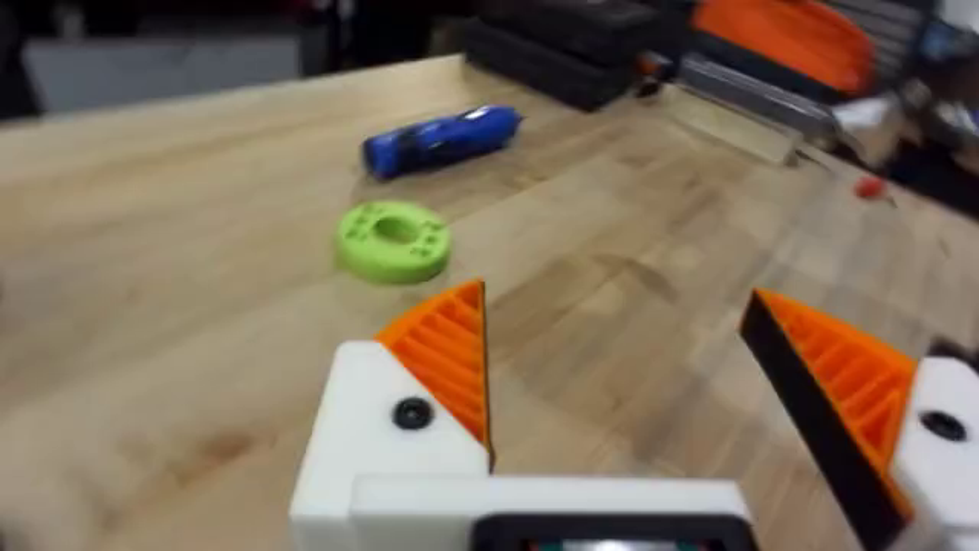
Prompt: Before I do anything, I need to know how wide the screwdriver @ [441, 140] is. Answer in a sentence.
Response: It measures about 4.8 centimeters.

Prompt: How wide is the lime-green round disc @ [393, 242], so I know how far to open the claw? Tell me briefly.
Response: Close to 8.9 centimeters.

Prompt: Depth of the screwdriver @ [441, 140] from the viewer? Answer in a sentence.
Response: Its depth is about 56.0 centimeters.

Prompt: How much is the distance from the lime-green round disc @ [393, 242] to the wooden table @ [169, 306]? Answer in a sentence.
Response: It's about 17.2 centimeters.

